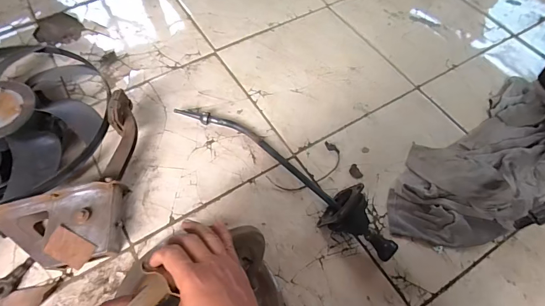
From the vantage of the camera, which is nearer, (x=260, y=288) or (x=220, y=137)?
(x=260, y=288)

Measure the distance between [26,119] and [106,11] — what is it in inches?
17.22

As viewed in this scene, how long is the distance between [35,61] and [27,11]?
20.5 centimetres

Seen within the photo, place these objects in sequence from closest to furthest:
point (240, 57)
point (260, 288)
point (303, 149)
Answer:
point (260, 288), point (303, 149), point (240, 57)

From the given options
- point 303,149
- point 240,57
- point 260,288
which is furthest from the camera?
point 240,57

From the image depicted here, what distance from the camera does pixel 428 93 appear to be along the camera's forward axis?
89.6 centimetres

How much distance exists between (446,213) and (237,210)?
436 mm

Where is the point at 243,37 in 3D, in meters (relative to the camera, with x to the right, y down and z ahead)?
(-0.082, -0.325, 0.972)

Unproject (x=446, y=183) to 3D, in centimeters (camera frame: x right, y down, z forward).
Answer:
(37.6, 6.6, 74.5)

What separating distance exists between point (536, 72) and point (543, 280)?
52.7 centimetres

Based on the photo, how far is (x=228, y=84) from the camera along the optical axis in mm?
901

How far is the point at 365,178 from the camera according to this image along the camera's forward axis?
0.780 meters

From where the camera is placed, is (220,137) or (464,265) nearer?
(464,265)

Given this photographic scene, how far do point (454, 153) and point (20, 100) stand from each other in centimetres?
98.3

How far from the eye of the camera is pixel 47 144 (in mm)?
719

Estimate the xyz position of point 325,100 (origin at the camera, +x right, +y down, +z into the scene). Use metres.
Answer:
(0.134, -0.133, 0.876)

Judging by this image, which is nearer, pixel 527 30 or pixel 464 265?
pixel 464 265

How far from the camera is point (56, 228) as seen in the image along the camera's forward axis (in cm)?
64.8

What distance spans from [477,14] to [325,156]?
0.663 m

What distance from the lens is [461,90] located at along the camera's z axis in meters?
0.894

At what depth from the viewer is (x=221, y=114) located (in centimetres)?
86.1

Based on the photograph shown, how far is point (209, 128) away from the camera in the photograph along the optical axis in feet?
2.743

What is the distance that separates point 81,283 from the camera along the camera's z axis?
666 millimetres
